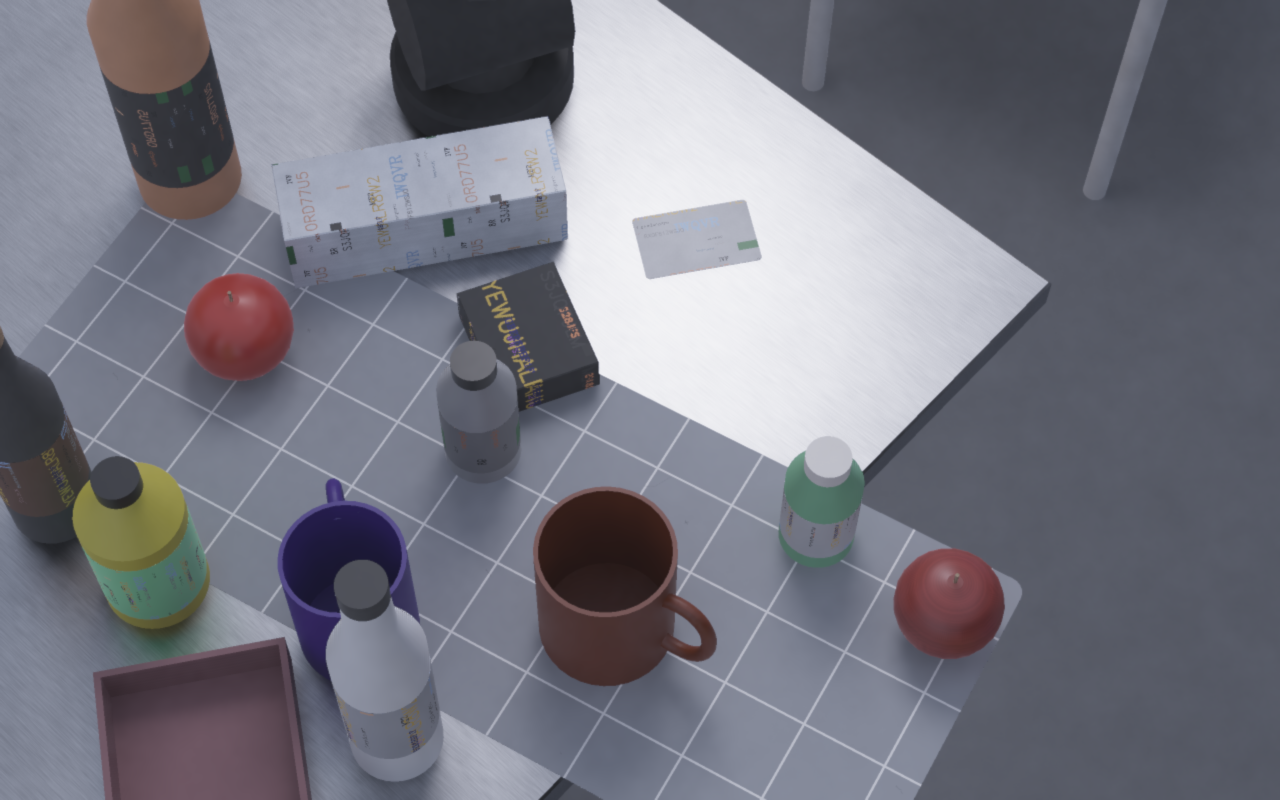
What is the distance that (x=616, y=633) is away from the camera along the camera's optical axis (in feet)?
4.62

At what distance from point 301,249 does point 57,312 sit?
7.30 inches

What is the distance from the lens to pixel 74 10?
5.763ft

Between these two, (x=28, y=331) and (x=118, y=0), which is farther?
(x=28, y=331)

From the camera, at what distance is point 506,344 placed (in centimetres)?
157.3

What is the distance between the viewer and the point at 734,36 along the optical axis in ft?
9.62

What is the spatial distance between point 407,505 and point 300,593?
109mm

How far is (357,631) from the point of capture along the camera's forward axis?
1.28 metres

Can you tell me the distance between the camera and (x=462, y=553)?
152.8 cm

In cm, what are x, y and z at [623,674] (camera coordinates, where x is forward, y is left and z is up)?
(146.8, 1.1, -17.7)

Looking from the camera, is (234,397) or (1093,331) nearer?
(234,397)

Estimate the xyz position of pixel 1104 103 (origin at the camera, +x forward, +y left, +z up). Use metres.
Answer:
(2.884, -0.588, 0.375)

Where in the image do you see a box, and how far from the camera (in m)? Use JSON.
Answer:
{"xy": [532, 333], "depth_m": 1.577}

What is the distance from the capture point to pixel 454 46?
5.252 ft

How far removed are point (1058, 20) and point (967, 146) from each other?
241 millimetres

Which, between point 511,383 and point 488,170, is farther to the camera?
point 488,170

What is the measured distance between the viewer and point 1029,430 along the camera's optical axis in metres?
2.65

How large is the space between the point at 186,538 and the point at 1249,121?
1830 millimetres
